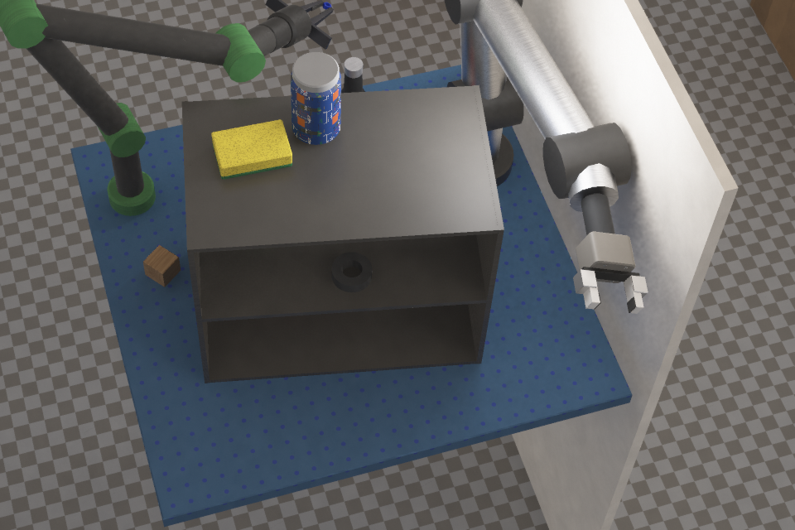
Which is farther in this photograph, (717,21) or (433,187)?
(717,21)

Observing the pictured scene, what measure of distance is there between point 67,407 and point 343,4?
53.99 inches

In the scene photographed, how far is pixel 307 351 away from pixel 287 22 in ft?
1.743

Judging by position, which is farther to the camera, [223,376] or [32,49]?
[223,376]

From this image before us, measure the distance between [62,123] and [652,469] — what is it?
5.546 feet

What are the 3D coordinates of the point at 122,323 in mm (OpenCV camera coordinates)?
(-453, 96, 2539)

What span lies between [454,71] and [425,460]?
0.955m

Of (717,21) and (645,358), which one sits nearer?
(645,358)

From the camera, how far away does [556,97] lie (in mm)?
2342

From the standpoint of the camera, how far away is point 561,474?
3.122 meters

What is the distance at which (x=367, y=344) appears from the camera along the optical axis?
252.5cm

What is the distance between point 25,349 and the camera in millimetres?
3515

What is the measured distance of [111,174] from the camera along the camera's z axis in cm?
270.7

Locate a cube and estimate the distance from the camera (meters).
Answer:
[161,266], 2.554 meters

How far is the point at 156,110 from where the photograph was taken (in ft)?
12.845

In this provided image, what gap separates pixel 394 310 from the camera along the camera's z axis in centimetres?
256.4

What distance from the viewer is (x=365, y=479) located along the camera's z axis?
336.8 centimetres

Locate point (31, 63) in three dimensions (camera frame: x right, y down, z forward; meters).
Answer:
(-0.947, -0.522, 3.985)
